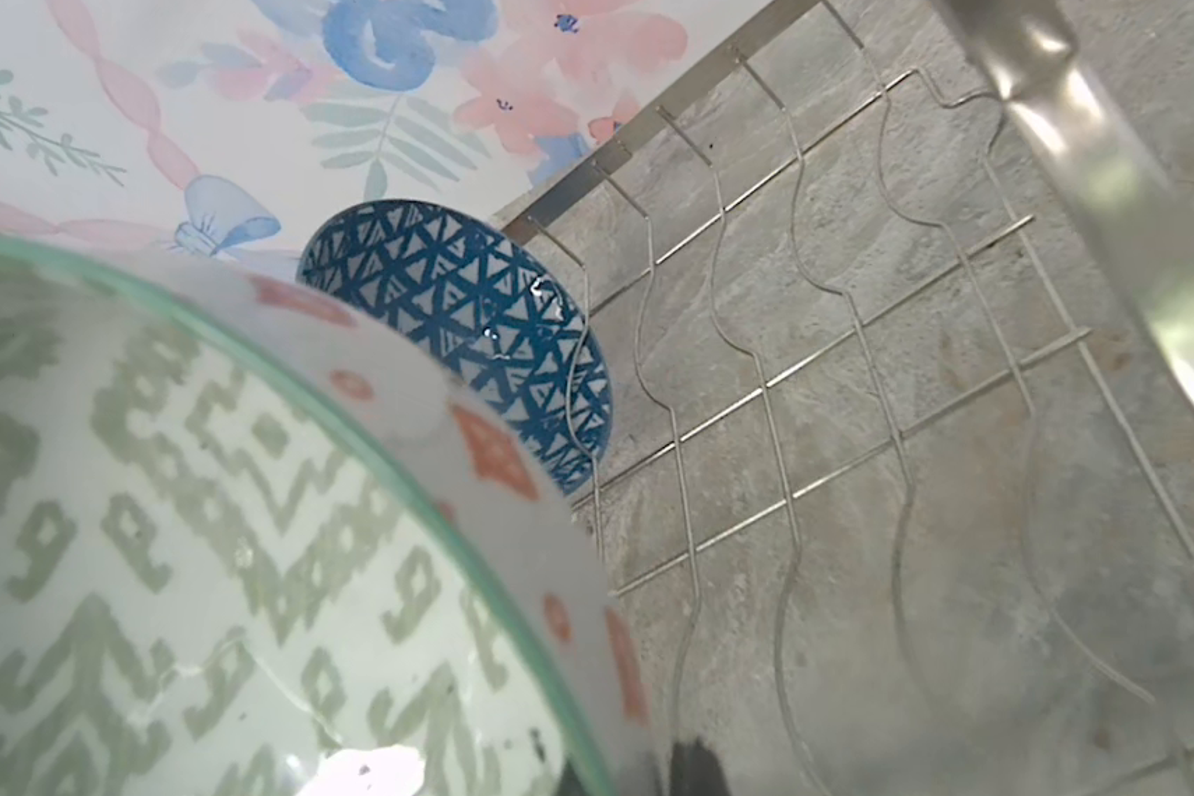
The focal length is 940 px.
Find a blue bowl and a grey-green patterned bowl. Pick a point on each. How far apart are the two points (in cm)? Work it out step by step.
Blue bowl: pixel (454, 317), depth ~ 34.6 cm
Grey-green patterned bowl: pixel (62, 664), depth ~ 13.0 cm
Gap in the image plane ~ 3.7 cm
Depth gap = 34.6 - 13.0 = 21.6 cm
Total distance = sqrt(gap in the image plane**2 + depth gap**2) = sqrt(3.7**2 + 21.6**2) = 21.9 cm
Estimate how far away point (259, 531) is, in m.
0.139
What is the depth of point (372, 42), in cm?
52.2
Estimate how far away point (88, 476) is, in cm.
12.8
